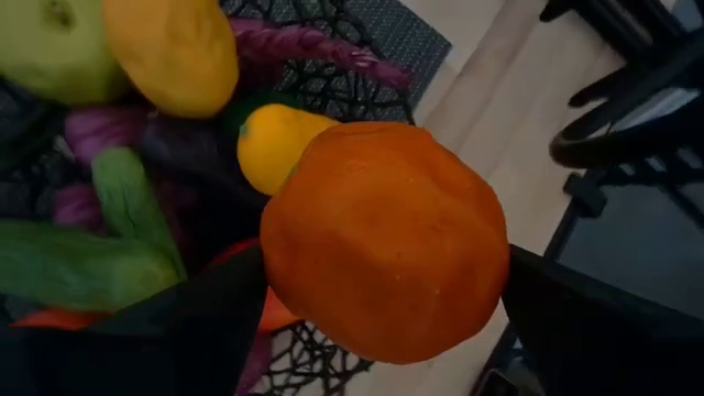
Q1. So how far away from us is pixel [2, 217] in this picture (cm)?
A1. 24.2 cm

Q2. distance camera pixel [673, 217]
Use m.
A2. 1.607 m

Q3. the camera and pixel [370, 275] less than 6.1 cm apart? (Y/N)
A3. N

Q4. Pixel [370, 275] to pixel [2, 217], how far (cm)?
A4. 29.2 cm

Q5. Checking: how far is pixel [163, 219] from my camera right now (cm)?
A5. 20.4 cm

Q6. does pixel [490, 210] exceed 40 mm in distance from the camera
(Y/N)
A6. Y

